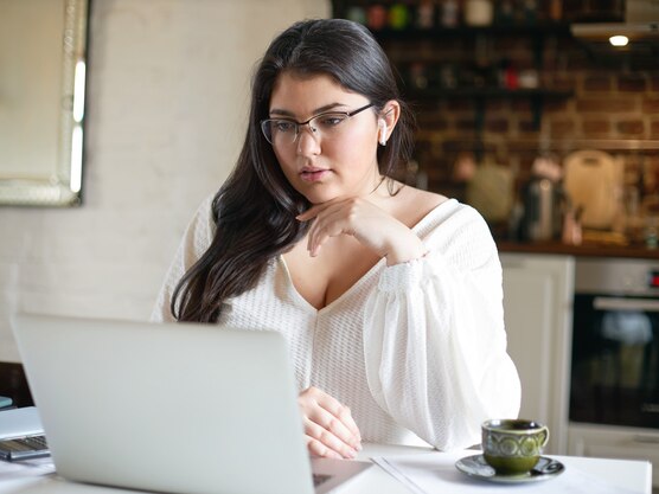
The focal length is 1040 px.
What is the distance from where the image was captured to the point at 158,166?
4064 millimetres

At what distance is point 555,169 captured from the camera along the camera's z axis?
13.6 feet

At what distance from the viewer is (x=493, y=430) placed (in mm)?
1250

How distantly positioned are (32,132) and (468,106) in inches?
70.6

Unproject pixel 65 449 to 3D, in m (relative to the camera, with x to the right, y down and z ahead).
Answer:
(-0.31, 0.24, 1.21)

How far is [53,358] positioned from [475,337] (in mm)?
771

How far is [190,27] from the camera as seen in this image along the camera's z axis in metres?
4.05

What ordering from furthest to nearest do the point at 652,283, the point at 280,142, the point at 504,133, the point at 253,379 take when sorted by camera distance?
the point at 504,133, the point at 652,283, the point at 280,142, the point at 253,379

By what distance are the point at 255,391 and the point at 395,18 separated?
340cm

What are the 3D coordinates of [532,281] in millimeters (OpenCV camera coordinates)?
(731, 124, 3750)

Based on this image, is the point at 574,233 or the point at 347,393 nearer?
the point at 347,393

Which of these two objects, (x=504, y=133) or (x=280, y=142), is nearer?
(x=280, y=142)

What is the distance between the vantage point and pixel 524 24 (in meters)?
4.12

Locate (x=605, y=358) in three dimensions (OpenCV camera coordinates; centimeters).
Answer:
(99, 40, 376)

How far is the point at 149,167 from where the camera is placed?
408 centimetres

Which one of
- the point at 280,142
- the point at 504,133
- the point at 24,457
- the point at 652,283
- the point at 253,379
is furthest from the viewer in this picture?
the point at 504,133

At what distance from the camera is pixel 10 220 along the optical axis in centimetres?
424

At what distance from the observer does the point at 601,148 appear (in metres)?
4.20

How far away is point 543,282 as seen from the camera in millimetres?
3745

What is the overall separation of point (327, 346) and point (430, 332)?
24cm

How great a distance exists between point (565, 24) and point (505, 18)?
240 millimetres

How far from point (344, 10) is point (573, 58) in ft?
3.14

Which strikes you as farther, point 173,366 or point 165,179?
point 165,179
